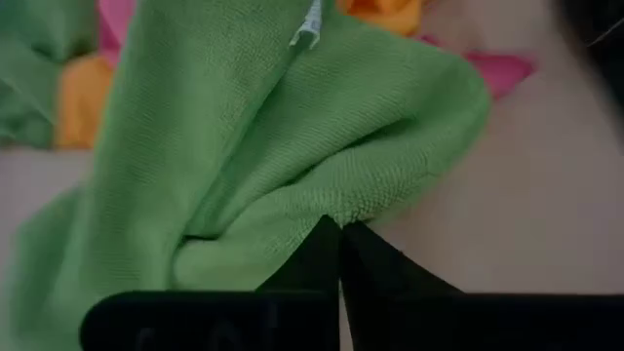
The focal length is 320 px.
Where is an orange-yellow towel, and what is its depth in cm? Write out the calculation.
Position in the image: (88, 72)
Edges: (74, 147), (90, 56)
Apparent size = √((90 − 74)² + (147 − 56)²) = 92 px
Physical size ≈ 6.0 cm
Distance from the camera = focal length × physical size / apparent size = 320 × 6.0 / 92 = 20.9 cm
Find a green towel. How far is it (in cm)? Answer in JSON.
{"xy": [267, 135], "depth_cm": 15.6}
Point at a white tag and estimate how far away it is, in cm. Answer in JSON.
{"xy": [313, 22], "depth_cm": 14.2}
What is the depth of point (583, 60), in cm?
21.5
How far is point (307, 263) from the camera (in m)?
0.069
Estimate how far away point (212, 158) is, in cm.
15.8
